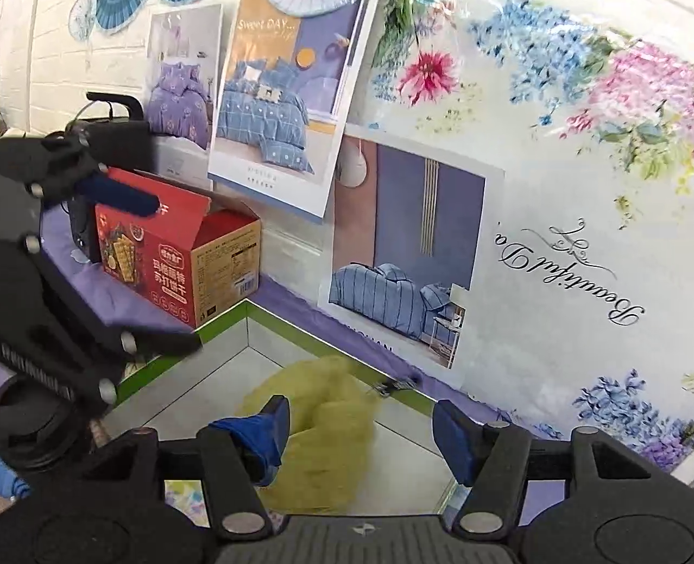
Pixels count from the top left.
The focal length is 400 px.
At what distance from the camera does the box located at (225, 315) appear in centimetres?
41.0
Distance of the red carton located at (175, 260) from the lens in centimetres?
44.2
In this photo, does the spot at pixel (53, 362) lie less than 5 centimeters from the point the shot was taken from?
No.
Find the distance between the red carton located at (175, 260) and the box located at (225, 315). [centimetres]
9.9
The spot at pixel (655, 368) and the spot at pixel (434, 340): how much farther off is the second one in centimetres?
13.5
Would you say the spot at pixel (339, 89) sits under 60 centimeters away from the camera?
Yes.
Camera distance of the spot at pixel (174, 4) in centimetres?
46.5
What distance is there between the spot at pixel (142, 221) and the spot at pixel (53, 362) in centimetres?
38.7
